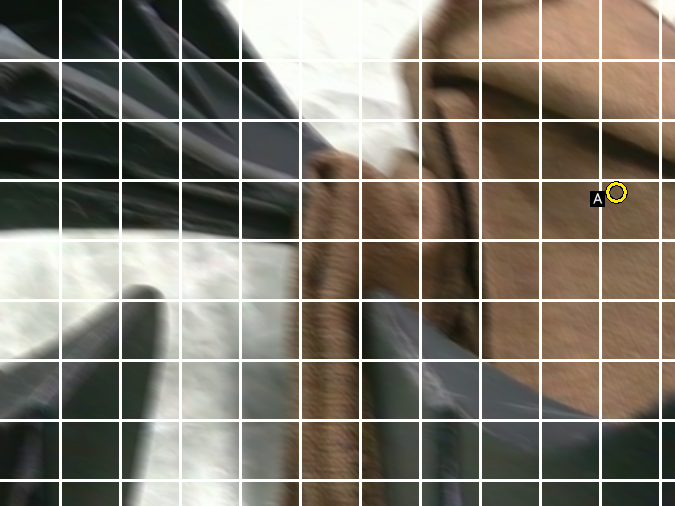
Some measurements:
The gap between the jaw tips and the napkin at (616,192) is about 8.5cm.
